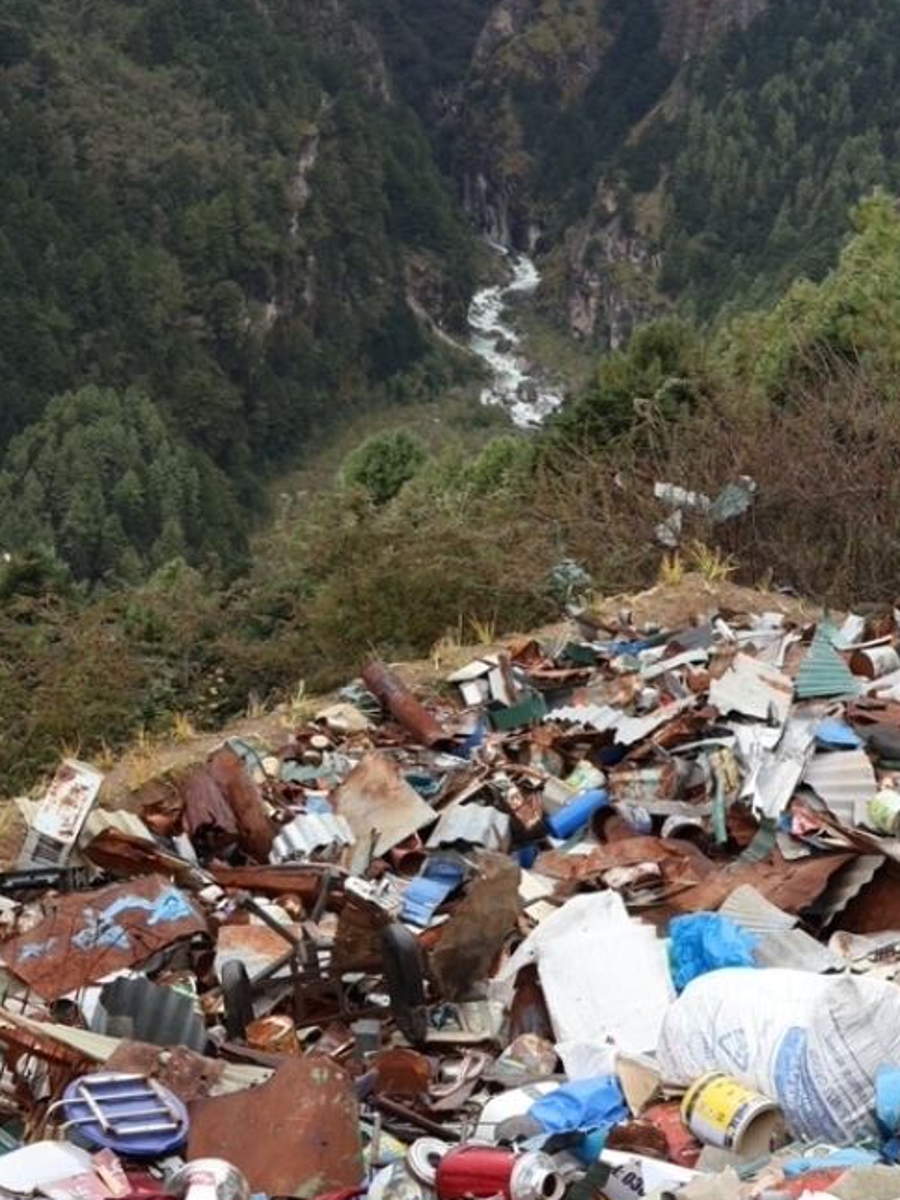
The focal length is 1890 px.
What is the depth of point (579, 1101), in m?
5.148
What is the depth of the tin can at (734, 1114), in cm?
502.0
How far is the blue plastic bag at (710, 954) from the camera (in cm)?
607.4
